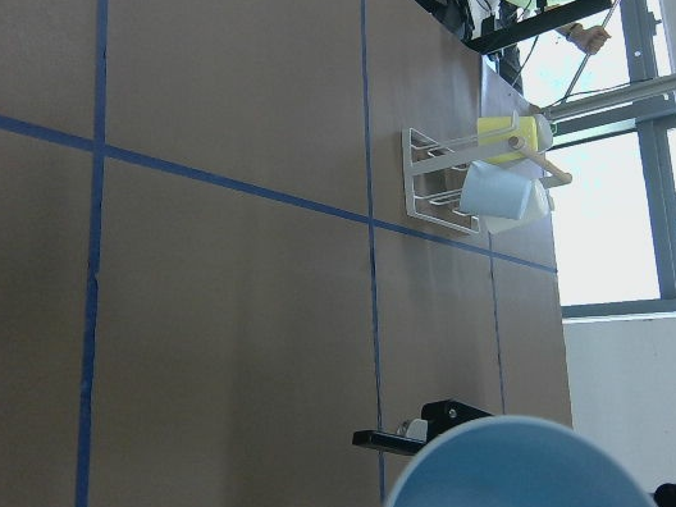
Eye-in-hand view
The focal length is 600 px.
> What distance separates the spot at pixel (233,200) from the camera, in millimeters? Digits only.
588
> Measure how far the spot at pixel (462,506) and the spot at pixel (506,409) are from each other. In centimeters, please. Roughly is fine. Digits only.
88
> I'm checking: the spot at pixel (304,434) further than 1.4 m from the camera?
Nope.
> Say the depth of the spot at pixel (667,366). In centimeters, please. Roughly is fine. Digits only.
228
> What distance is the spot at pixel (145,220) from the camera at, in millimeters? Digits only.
501
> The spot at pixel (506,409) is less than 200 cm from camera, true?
Yep.
